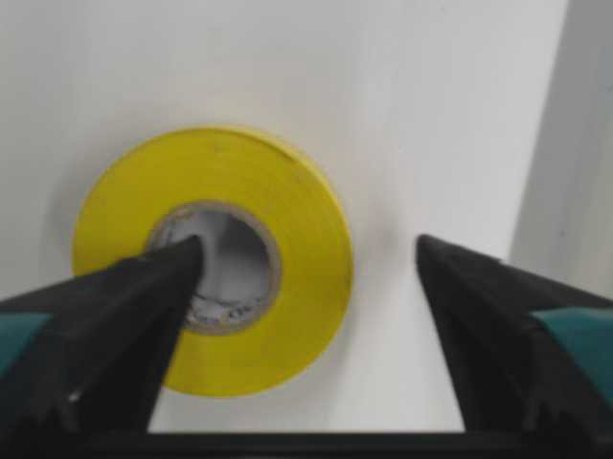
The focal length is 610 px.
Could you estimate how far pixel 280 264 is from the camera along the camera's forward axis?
159 millimetres

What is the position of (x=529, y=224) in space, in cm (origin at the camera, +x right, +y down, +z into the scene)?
(6.7, 0.0, 17.7)

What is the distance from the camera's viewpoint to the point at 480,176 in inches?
6.89

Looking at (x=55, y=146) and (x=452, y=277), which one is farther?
(x=55, y=146)

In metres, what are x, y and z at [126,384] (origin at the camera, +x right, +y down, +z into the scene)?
(-0.036, 0.034, 0.130)

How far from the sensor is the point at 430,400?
0.189 meters

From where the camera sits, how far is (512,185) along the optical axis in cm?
17.5

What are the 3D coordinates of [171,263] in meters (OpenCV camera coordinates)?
(-0.029, 0.009, 0.142)

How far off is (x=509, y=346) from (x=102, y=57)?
13.2 cm

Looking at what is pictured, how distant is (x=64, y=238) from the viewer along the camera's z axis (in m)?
0.182

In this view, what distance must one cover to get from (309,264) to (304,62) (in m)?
0.057

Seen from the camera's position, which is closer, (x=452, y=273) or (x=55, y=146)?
(x=452, y=273)

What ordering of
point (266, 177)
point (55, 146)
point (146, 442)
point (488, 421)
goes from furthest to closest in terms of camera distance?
point (55, 146)
point (266, 177)
point (488, 421)
point (146, 442)

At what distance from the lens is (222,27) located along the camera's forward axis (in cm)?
16.9

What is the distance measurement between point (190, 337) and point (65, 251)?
0.163 feet

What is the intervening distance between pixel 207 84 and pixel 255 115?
16 mm

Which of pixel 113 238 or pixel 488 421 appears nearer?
pixel 488 421

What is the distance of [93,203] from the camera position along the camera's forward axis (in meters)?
0.158

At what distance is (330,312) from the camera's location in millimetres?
162

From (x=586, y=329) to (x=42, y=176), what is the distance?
14.9 centimetres

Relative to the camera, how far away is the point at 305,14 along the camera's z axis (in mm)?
167

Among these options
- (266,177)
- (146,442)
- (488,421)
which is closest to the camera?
(146,442)
